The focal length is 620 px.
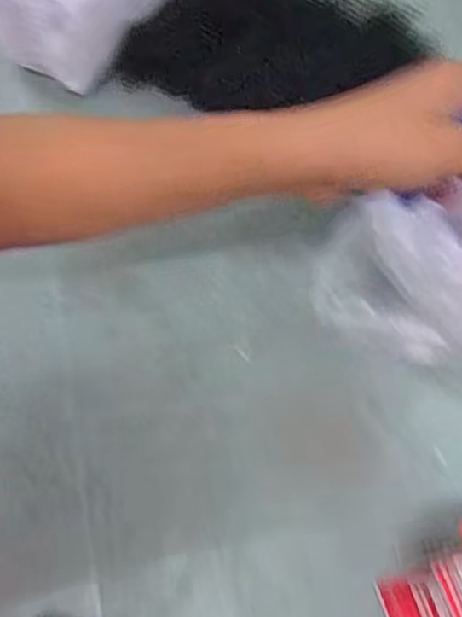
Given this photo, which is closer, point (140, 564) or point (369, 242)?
point (140, 564)

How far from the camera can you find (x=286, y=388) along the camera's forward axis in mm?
407

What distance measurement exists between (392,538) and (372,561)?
0.056 feet

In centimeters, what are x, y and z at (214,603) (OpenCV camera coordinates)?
(-1.0, 16.0, 35.0)

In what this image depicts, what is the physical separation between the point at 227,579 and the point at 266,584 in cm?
2.2

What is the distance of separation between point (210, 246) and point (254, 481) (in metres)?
0.180

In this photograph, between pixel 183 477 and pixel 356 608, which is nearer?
pixel 356 608

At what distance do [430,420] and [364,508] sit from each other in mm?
72

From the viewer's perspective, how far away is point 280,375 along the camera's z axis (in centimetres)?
41.2

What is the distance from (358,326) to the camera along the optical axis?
16.64 inches

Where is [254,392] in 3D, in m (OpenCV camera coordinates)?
(0.015, 0.053, 0.407)

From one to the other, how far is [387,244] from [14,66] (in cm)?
41.3

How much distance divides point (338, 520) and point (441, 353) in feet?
0.419

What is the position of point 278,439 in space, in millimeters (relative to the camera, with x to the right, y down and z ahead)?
(28, 79, 389)

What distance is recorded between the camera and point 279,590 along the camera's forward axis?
0.350 metres

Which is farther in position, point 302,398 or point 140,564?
point 302,398

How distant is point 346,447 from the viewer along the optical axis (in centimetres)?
38.4

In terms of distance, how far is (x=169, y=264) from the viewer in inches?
18.30

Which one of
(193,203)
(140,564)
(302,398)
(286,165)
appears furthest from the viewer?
(302,398)

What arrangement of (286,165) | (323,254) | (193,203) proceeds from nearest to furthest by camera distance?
(286,165) < (193,203) < (323,254)

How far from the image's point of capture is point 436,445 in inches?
15.27

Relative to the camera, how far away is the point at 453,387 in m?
0.406

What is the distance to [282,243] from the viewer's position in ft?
1.531
